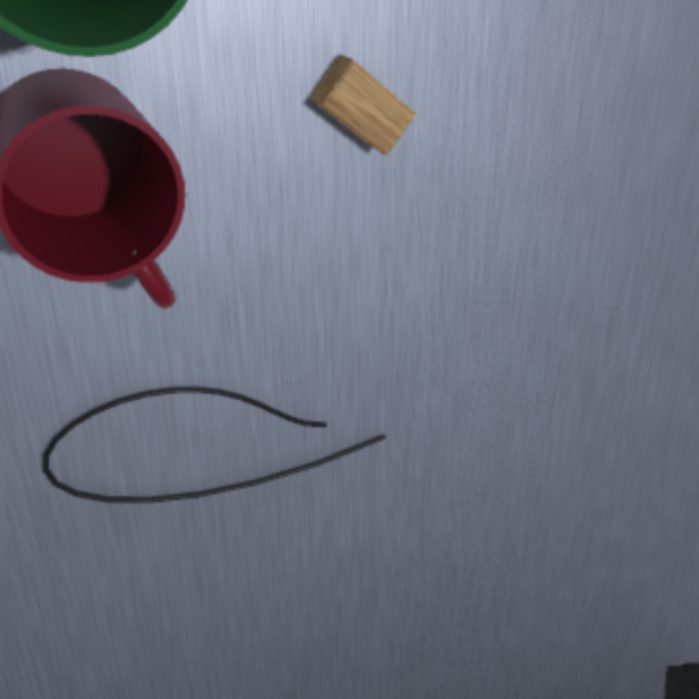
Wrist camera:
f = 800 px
depth from camera for the mug at pixel <83, 182>
I'd estimate 37.9cm.
depth from camera for the block at pixel <363, 105>
I'd estimate 40.1cm.
depth from camera for the surface at <127, 638>
I'd estimate 52.8cm.
depth from camera for the surface at <601, 390>
I'd estimate 61.0cm.
depth from camera for the surface at <495, 666>
I'd estimate 72.2cm.
depth from camera for the surface at <379, 245>
I'd estimate 46.7cm.
